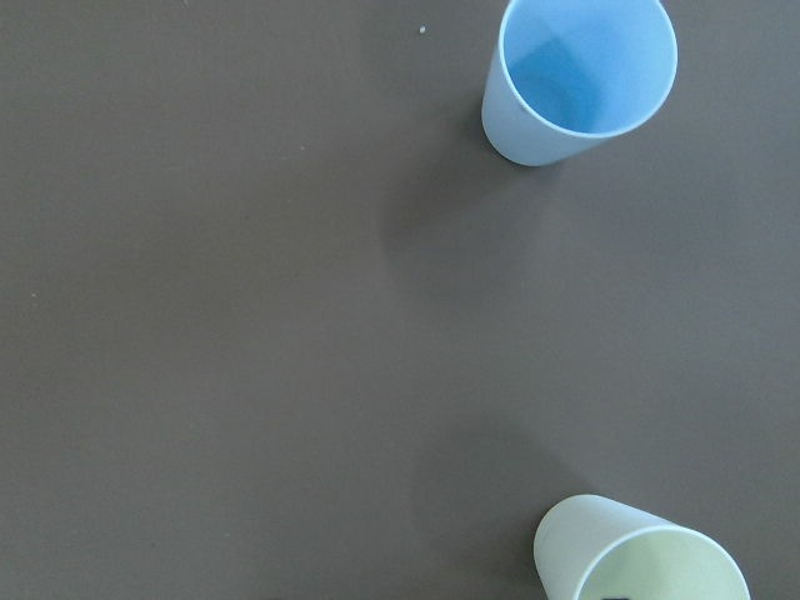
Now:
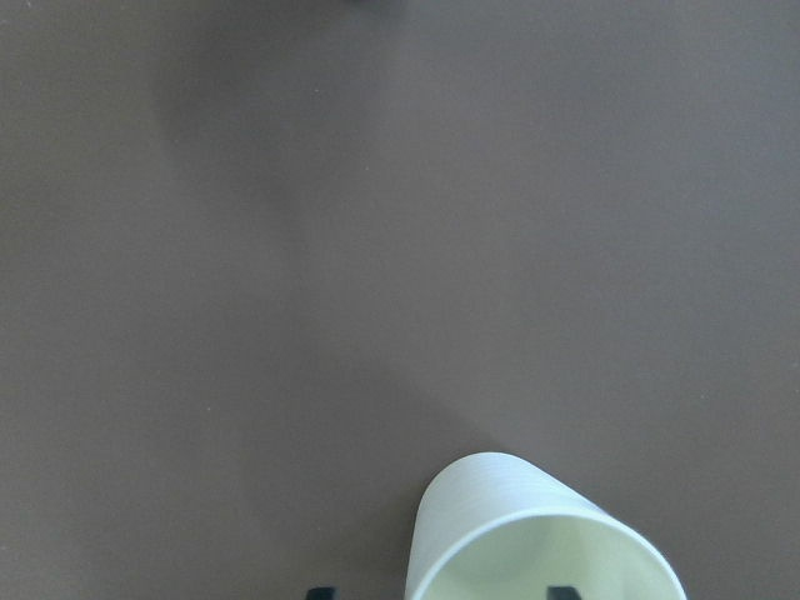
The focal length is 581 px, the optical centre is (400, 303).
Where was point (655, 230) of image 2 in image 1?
[715, 345]
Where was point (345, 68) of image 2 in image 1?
[512, 211]
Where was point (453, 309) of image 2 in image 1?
[571, 387]
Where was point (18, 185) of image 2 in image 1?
[276, 268]
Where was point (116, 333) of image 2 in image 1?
[332, 380]
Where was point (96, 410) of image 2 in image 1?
[310, 435]
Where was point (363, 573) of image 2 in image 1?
[489, 577]
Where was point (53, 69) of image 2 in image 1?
[311, 190]
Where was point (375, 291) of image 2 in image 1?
[518, 369]
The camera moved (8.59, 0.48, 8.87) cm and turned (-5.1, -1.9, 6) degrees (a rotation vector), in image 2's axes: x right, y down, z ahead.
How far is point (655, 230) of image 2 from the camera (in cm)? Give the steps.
Same point in image 1: (715, 345)
Lens distortion: small
Corrected for the turn = (715, 345) rotated by (5.1, 1.9, -6) degrees = (740, 259)
Parallax in x = 740 − 655 = 85 px
Pixels from centre = 740 − 400 = 340 px
Depth = (focal length × move right − pixels from centre × move ahead) / parallax = (581 × 8.59 − 340 × 8.87) / 85 = (4990.79 − 3015.8) / 85 = 1974.99 / 85 = 23.2 cm
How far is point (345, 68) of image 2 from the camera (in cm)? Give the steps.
Same point in image 1: (512, 211)
Lens distortion: small
Corrected for the turn = (512, 211) rotated by (5.1, 1.9, -6) degrees = (521, 144)
Parallax in x = 521 − 345 = 176 px
Pixels from centre = 521 − 400 = 121 px
Depth = (focal length × move right − pixels from centre × move ahead) / parallax = (581 × 8.59 − 121 × 8.87) / 176 = (4990.79 − 1073.27) / 176 = 3917.52 / 176 = 22.3 cm
